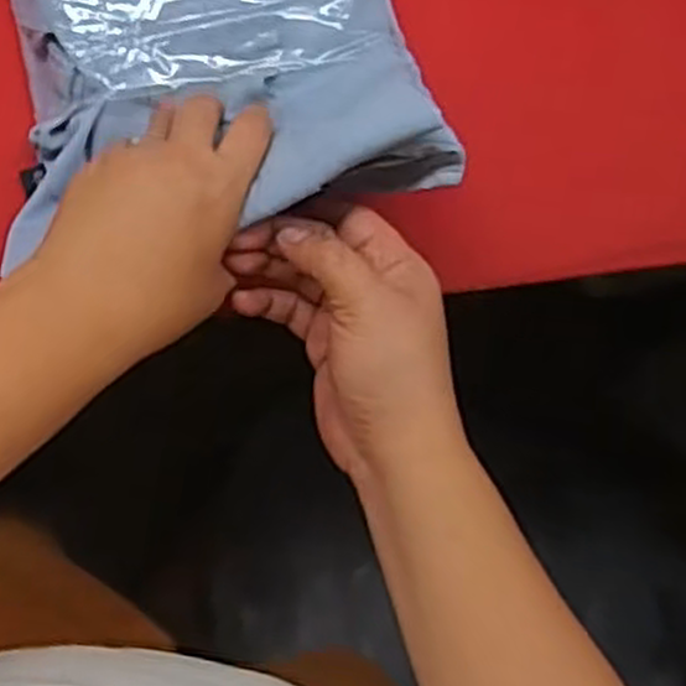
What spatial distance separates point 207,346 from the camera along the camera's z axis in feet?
4.164

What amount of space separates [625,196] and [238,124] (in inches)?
9.74

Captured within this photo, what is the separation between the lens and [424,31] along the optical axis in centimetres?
56.1

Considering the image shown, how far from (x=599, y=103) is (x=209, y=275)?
27.4 centimetres

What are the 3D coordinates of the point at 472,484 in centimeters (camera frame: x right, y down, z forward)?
(5.3, 5.8, 42.6)

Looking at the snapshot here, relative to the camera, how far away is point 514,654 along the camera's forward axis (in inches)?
15.80

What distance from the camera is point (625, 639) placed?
1.358 m

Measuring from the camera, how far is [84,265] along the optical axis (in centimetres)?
39.7

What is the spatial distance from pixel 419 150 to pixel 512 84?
150 millimetres

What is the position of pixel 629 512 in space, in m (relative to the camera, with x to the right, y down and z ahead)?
(0.379, 0.218, 1.374)

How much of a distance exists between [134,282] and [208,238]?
0.042 metres

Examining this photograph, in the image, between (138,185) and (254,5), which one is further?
(254,5)

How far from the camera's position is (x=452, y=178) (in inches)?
18.06

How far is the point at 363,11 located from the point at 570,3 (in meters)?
0.138

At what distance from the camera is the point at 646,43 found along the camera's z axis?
1.884 feet

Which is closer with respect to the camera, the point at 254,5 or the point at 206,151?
the point at 206,151

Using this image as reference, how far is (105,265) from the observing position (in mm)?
399

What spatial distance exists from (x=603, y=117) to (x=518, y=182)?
65 mm

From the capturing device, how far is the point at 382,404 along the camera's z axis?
1.400 ft

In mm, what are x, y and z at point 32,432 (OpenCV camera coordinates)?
(-125, 35, 386)
